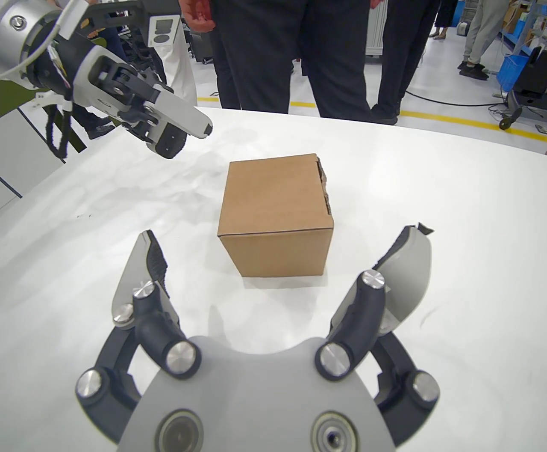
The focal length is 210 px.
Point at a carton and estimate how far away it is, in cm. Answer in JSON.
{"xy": [277, 214], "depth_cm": 15.0}
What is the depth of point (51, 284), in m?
0.238
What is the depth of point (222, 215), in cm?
15.8
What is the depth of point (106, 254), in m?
0.256
